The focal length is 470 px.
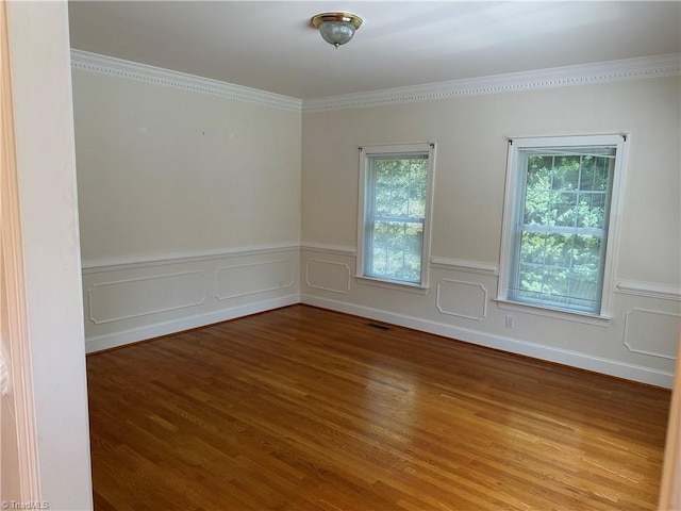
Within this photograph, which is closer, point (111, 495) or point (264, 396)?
point (111, 495)

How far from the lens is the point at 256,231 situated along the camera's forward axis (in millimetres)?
5402

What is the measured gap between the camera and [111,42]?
11.3ft

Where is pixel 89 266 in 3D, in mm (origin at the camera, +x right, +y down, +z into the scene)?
(-2138, 95, 4004)

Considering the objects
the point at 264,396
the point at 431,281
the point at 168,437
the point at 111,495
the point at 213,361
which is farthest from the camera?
the point at 431,281

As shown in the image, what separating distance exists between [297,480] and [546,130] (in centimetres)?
339

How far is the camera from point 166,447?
2666mm

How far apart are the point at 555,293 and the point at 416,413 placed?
186cm

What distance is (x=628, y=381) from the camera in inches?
149

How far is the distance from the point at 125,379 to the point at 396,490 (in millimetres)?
2279

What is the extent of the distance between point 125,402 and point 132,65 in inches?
110

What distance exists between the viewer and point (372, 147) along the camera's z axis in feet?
16.8

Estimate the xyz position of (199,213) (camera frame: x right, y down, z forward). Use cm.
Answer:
(-144, -43, 479)

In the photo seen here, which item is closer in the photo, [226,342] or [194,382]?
[194,382]

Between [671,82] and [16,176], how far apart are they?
4.12 m

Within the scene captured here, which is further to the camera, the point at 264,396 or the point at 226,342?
the point at 226,342

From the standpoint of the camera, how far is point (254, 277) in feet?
17.9

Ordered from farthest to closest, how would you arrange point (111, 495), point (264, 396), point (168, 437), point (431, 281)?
point (431, 281), point (264, 396), point (168, 437), point (111, 495)

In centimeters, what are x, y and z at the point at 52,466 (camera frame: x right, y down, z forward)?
(-82, 60, 133)

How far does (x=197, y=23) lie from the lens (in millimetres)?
2994

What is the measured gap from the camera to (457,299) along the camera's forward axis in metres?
4.70

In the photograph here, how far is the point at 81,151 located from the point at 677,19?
4.30m

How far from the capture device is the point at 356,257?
5.40m
